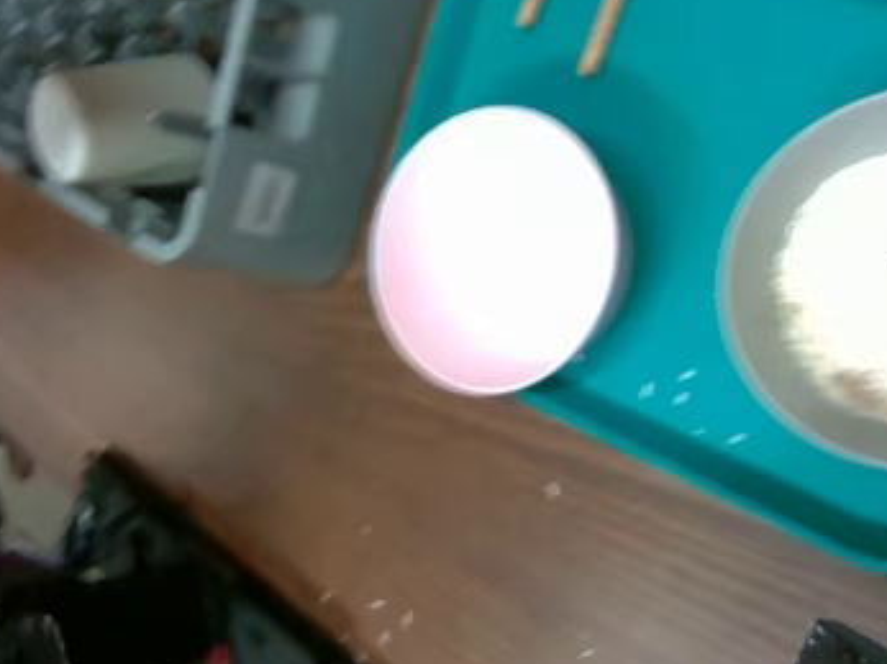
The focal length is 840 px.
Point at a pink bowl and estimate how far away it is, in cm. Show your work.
Pixel: (498, 219)
Edges: (496, 108), (496, 393)
Apparent size = 393 - 108 = 285 px
Physical size ~ 11.8 cm
Distance = focal length * physical size / apparent size = 840 * 11.8 / 285 = 34.8 cm
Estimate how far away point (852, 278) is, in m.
0.300
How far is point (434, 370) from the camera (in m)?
0.367
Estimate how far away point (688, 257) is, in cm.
34.5
